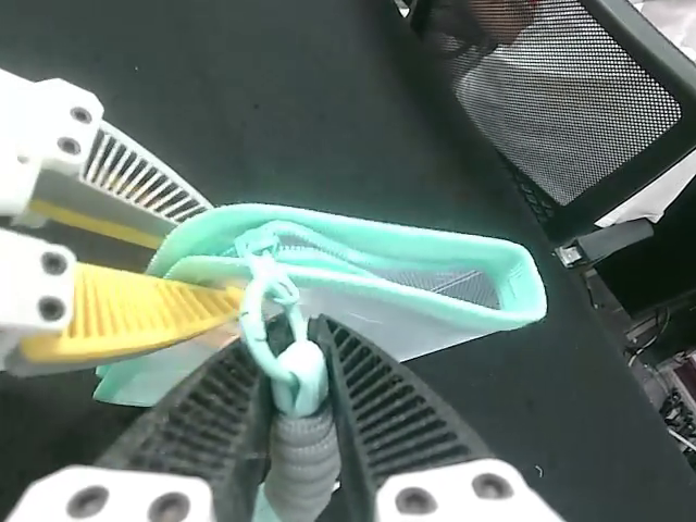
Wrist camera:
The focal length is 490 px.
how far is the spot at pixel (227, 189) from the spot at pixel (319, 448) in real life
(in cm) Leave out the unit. 30.7
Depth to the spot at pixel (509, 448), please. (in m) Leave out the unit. 0.385
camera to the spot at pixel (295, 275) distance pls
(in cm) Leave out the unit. 14.0
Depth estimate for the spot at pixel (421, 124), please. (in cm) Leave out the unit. 53.4
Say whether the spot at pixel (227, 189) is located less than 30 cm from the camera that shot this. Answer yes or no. No.
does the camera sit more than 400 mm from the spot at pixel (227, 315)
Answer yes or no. No.
